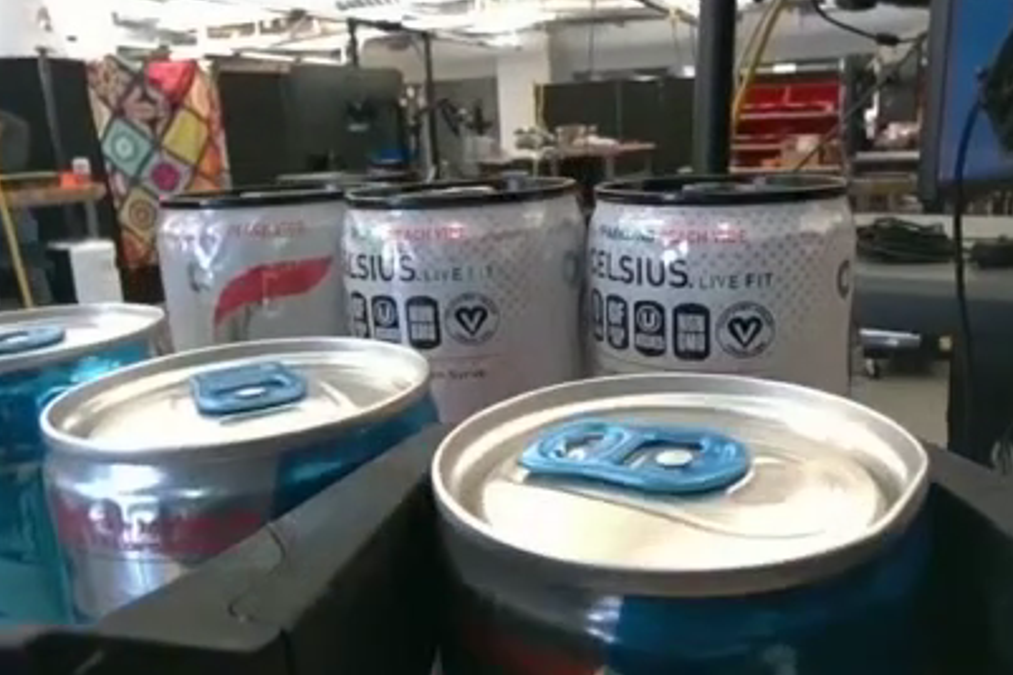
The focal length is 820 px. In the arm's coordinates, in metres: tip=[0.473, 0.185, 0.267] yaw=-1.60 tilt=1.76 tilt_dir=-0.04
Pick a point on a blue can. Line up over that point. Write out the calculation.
Blue can: pixel (683, 463)
Where the gripper would land: (666, 461)
Gap right in the picture ~ 0.001 m
Gap up in the picture ~ -0.021 m
Picture right, in the arm's axes = (cos(yaw), sin(yaw)) = (cos(-1.60), sin(-1.60)) = (-0.029, -1.000)
Picture up, in the arm's axes = (-sin(yaw), cos(yaw)) = (1.000, -0.029)
Move = gap right * picture right + gap up * picture up = 0.001 * (-0.029, -1.000) + (-0.021) * (1.000, -0.029) = (-0.021, 0.000) m
Goal = tip + move = (0.473, 0.185) + (-0.021, 0.000) = (0.452, 0.185) m
Distance to move = sqrt((-0.021)**2 + 0.000**2) = 0.021 m
Lined up already (within 0.02 m)? 0.021 >= 0.02, so no
